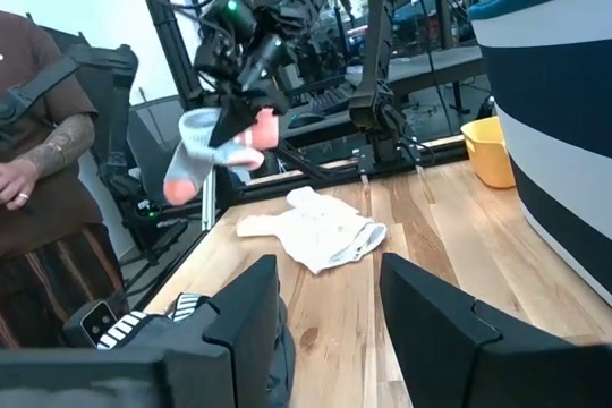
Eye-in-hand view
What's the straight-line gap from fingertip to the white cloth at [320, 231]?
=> approx. 16.4in
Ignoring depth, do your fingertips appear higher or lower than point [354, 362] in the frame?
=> higher
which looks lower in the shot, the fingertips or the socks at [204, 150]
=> the fingertips
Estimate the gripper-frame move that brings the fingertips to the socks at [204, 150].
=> left by 5.6in, then down by 2.0in, then forward by 15.7in
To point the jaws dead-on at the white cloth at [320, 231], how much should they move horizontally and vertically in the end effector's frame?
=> right by 0.7in, then down by 6.5in
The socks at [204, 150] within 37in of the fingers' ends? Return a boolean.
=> true
